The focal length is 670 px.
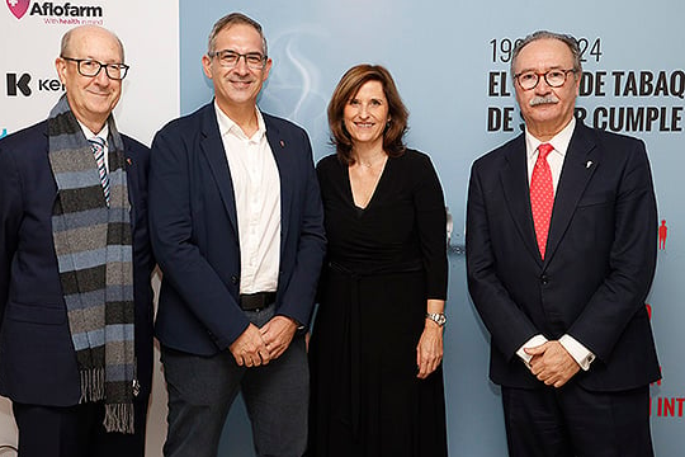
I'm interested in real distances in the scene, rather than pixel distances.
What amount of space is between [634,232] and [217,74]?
4.81 feet

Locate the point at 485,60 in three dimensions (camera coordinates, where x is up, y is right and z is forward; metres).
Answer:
(0.70, 0.60, 2.82)

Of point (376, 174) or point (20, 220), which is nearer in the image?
point (20, 220)

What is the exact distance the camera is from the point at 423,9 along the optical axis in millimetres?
2808

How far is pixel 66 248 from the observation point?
2.03 metres

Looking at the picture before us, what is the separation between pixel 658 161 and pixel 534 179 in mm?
840

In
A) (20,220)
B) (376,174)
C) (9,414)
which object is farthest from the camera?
(9,414)

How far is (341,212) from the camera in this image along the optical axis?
7.89ft

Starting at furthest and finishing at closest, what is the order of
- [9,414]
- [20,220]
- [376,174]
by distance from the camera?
1. [9,414]
2. [376,174]
3. [20,220]

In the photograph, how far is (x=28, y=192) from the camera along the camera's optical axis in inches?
79.8

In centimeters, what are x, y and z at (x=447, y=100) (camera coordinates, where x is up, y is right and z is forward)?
(54, 44, 285)

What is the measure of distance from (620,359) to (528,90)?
0.94 meters

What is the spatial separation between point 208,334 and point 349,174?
30.2 inches

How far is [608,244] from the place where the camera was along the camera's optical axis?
2.22 meters

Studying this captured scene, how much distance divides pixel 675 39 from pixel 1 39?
9.19ft

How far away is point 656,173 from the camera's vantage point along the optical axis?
2.82 metres

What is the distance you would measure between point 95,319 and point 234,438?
1101mm

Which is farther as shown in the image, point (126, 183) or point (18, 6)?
point (18, 6)

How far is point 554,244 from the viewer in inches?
86.5

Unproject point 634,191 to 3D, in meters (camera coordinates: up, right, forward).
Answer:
(0.12, 0.95, 2.19)

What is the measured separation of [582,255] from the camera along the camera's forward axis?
7.18 ft

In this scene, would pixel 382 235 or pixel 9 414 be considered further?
pixel 9 414

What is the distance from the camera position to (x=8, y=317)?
6.76 feet
